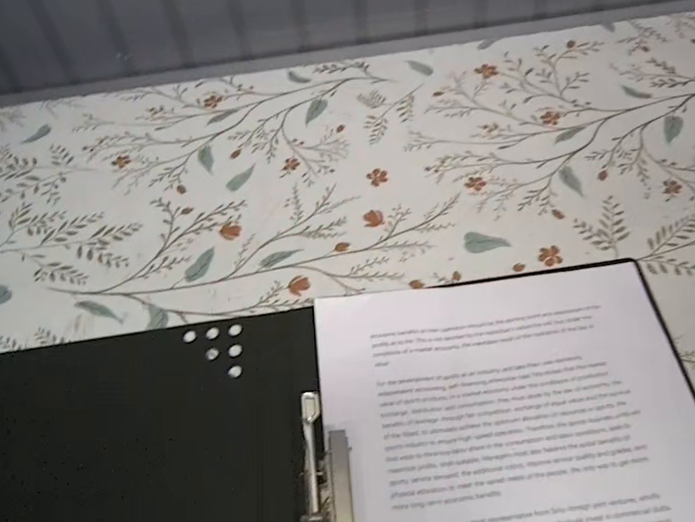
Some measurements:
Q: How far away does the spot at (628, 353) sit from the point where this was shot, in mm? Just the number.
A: 374
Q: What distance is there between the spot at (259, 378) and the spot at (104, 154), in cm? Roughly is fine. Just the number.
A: 26
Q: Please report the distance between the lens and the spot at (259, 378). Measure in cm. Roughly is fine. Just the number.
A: 39
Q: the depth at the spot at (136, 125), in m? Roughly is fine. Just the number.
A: 0.56
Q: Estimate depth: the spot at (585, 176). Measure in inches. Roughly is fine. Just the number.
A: 18
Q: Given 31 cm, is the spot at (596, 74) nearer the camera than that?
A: no
